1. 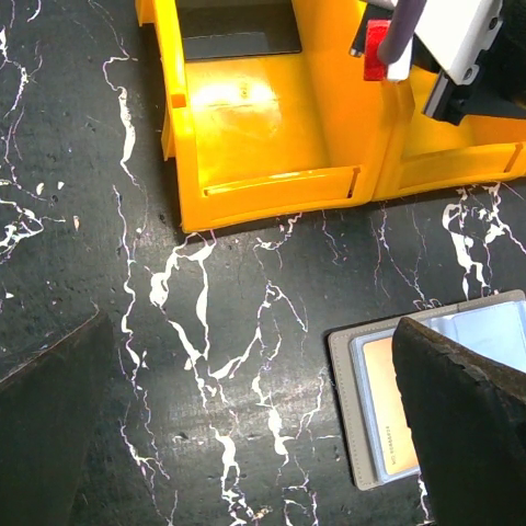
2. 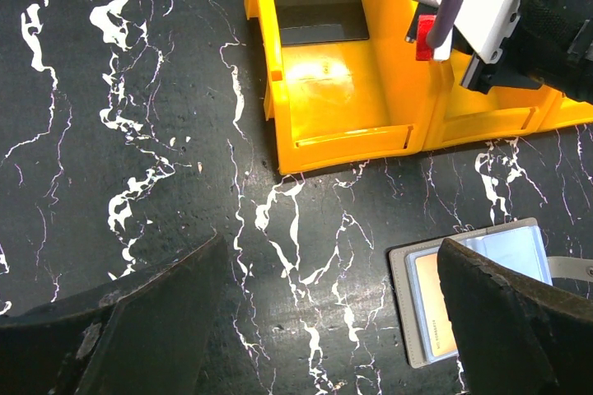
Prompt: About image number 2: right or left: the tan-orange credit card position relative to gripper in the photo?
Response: Right

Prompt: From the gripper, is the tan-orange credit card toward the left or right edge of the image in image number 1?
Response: Right

